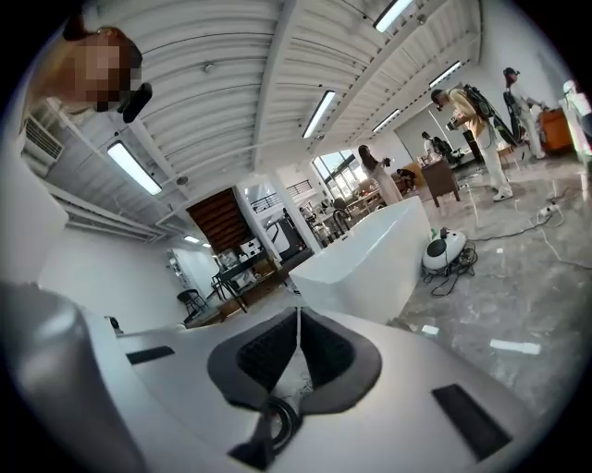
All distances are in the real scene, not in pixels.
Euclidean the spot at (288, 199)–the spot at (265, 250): 1.53 m
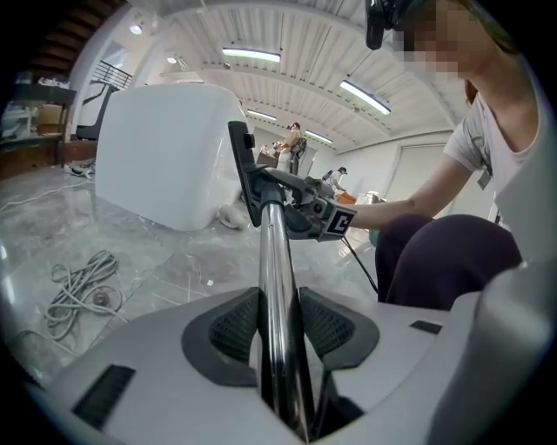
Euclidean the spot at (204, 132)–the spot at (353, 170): 5.65 m
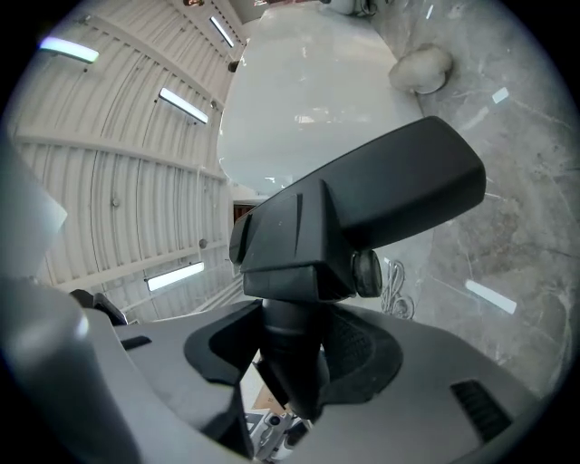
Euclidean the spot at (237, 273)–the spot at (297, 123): 4.10 m
